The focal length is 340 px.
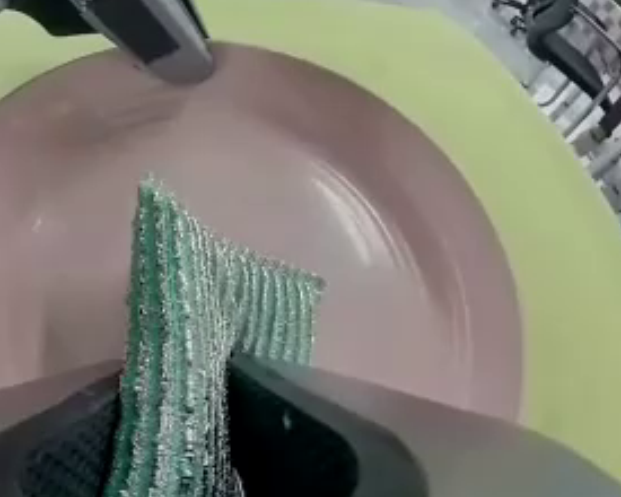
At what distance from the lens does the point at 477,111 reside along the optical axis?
28.9cm

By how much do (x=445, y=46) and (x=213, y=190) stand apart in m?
0.328

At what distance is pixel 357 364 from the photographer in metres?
0.146

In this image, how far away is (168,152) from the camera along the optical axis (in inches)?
5.95

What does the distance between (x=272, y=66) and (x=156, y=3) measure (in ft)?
0.237

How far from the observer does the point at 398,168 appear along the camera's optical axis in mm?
185

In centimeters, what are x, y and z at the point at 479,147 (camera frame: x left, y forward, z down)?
(-13.6, 26.4, -7.3)

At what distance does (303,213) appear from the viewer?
154 millimetres

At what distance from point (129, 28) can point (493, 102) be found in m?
0.321

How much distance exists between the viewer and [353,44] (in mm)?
277

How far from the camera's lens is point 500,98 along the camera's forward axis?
316mm

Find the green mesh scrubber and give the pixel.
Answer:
(184,362)

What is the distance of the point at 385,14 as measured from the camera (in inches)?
12.86

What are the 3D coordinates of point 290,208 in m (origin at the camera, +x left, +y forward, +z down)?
(0.009, 0.153, -0.017)
